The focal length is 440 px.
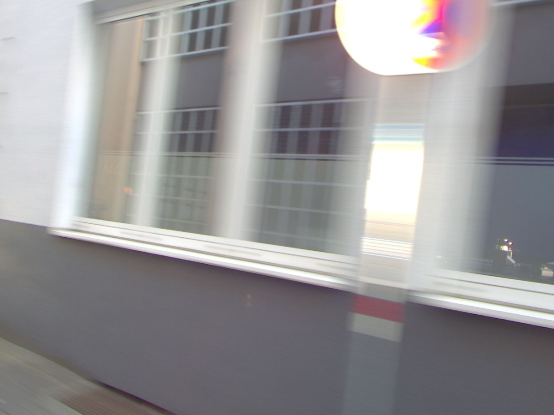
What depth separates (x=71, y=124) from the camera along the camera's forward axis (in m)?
4.07

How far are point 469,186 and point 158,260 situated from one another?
86.7 inches

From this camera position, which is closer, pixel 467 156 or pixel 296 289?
pixel 467 156

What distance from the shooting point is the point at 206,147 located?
7507mm

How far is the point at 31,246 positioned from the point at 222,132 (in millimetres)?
4318

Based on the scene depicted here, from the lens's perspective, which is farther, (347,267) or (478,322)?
(347,267)

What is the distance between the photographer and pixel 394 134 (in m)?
2.41

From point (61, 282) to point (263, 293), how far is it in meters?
2.12

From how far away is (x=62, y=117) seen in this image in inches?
161

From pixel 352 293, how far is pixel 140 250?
5.73ft

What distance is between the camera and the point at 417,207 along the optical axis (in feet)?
8.05

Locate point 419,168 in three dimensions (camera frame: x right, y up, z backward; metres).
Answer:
(0.78, 0.20, -2.47)

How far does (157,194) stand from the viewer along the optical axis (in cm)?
359

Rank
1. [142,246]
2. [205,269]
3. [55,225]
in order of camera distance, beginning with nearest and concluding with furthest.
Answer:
1. [205,269]
2. [142,246]
3. [55,225]

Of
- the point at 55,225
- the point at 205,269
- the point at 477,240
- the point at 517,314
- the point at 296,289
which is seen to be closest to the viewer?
the point at 517,314

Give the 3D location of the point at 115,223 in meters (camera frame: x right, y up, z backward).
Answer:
(-1.44, -0.14, -3.89)

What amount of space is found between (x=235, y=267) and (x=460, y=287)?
4.53ft

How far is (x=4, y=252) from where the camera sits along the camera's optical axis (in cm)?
436

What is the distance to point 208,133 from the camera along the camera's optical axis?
7520mm

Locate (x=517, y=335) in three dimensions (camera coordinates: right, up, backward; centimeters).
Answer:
(115, -59, -211)

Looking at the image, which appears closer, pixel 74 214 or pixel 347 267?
pixel 347 267

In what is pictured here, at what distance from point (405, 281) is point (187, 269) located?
5.09ft

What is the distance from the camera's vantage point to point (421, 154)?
2.46 m
